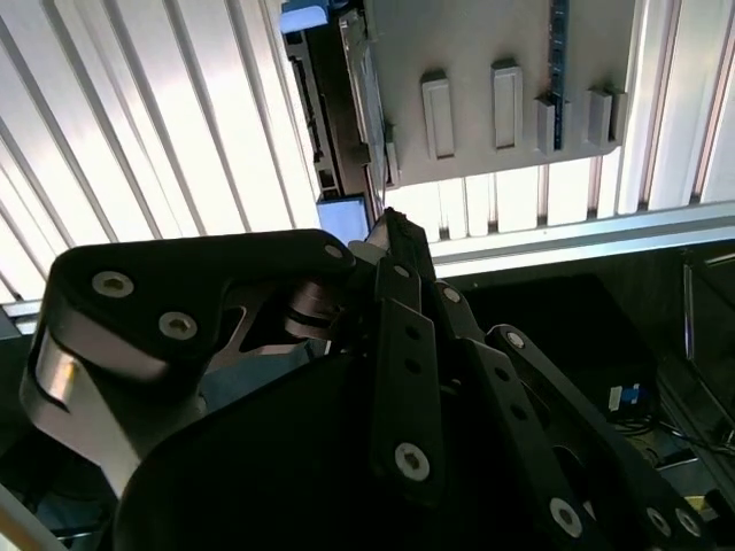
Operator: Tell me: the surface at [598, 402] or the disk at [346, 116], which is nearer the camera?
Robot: The disk at [346, 116].
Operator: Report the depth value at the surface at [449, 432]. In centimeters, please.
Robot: 8.4 centimeters.
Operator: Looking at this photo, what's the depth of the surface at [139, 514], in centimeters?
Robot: 5.3 centimeters.
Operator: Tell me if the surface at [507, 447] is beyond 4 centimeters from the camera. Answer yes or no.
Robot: Yes.
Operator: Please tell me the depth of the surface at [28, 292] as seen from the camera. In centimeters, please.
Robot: 41.8 centimeters.
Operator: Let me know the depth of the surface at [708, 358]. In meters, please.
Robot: 1.285 meters.
